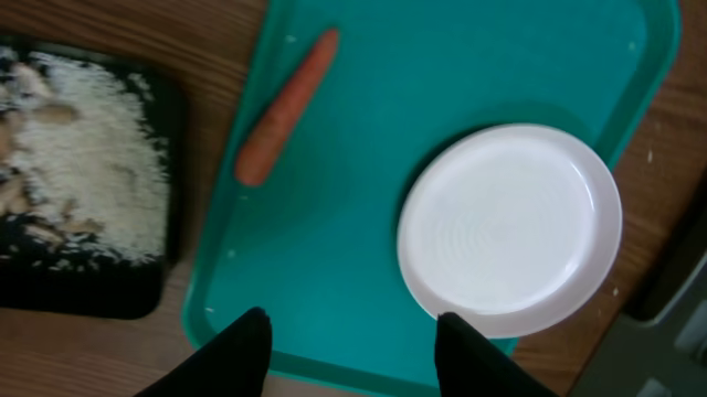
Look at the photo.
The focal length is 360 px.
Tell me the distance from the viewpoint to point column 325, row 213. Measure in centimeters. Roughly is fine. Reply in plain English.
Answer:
Looks like 30 cm.
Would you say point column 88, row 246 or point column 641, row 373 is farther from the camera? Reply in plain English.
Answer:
The more distant is point column 641, row 373.
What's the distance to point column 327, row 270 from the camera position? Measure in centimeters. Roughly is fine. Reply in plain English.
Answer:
Looks like 32 cm.
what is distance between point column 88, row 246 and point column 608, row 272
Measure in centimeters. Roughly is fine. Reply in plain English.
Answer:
Estimated: 45 cm.
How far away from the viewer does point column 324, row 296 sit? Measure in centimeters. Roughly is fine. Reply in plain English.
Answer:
Roughly 32 cm.
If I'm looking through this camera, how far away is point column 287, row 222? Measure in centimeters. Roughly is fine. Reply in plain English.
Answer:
30 cm, roughly.
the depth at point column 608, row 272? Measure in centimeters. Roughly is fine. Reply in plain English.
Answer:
It's 32 cm away.
